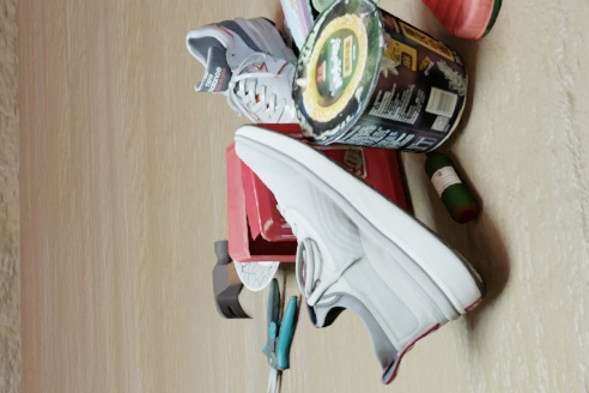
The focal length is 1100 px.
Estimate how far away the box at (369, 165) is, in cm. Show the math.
Edges: (226, 196), (410, 196)
Actual size across the view: about 18.2 cm
Size in pixels = 410 - 226 = 184 px
Distance from the camera = focal length * actual size / size in pixels = 1100 * 18.2 / 184 = 108.8 cm
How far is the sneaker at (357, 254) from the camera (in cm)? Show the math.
Edges: (236, 131), (459, 317)
Actual size across the view: about 25.4 cm
Size in pixels = sqrt((459 - 236)^2 + (317 - 131)^2) = 290 px
Distance from the camera = focal length * actual size / size in pixels = 1100 * 25.4 / 290 = 96.3 cm
